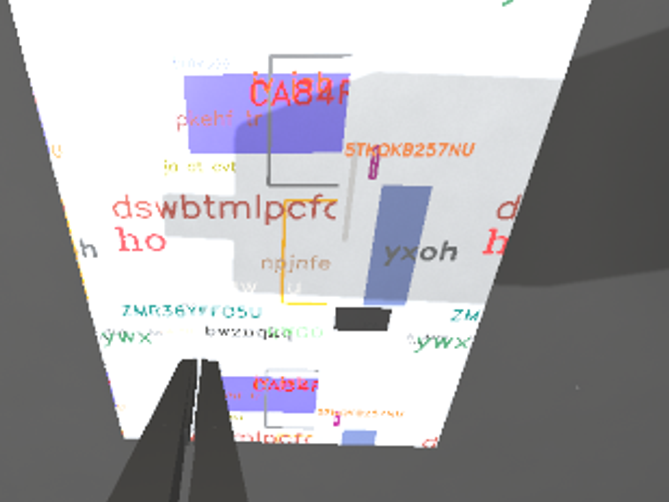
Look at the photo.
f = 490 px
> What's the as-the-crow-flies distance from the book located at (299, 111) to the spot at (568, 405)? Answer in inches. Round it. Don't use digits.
Seven inches.
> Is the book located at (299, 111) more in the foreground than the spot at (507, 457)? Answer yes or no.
Yes.
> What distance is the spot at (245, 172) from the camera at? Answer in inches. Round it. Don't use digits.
Five inches.
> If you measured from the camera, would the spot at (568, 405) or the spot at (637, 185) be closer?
The spot at (637, 185).
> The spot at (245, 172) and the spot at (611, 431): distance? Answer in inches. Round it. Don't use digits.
Eight inches.
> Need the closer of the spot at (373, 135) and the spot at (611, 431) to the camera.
The spot at (373, 135).
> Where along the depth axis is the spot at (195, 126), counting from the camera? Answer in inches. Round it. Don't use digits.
Five inches.
